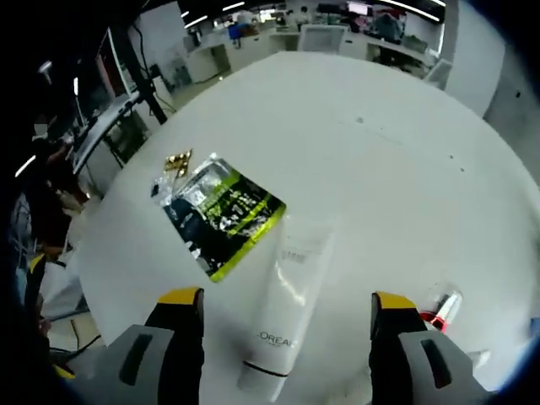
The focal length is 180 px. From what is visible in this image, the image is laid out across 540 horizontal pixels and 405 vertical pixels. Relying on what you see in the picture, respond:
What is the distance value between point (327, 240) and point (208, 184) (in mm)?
175

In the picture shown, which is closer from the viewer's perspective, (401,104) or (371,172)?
(371,172)

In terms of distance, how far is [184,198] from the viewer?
23.3 centimetres

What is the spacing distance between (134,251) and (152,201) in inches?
3.58

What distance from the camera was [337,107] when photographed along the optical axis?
11.75 inches

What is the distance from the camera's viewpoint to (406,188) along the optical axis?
0.20 m

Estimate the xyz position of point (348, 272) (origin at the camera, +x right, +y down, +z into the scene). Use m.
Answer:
(0.069, 0.063, 0.163)

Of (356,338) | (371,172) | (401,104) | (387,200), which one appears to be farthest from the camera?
(401,104)

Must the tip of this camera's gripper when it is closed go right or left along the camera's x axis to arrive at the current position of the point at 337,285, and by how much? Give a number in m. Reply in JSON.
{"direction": "right", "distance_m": 0.045}

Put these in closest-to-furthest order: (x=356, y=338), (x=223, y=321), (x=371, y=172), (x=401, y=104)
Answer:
(x=356, y=338), (x=223, y=321), (x=371, y=172), (x=401, y=104)

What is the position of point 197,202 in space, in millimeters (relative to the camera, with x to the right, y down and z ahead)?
(-112, -10, 225)

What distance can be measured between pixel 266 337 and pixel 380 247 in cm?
14.6

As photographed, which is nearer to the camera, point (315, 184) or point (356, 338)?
point (356, 338)

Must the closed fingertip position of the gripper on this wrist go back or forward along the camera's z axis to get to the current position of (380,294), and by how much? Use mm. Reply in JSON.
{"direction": "back", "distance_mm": 41}

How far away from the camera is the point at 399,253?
0.16 meters

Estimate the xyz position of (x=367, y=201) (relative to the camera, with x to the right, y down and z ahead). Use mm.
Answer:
(105, -11, 197)

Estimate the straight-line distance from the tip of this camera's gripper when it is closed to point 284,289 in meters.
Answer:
0.04

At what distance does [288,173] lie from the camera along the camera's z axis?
0.23 metres

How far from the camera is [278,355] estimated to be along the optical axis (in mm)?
110

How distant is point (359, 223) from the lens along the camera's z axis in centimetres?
18.6

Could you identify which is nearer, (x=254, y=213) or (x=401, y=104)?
(x=254, y=213)

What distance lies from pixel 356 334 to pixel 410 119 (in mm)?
402

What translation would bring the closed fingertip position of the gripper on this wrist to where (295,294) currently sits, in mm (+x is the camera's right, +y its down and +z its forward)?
(3, 22, 24)

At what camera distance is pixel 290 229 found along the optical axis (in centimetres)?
19.4

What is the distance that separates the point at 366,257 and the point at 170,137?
0.45 metres

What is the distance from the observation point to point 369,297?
0.483 ft

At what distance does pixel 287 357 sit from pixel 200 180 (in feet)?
0.81
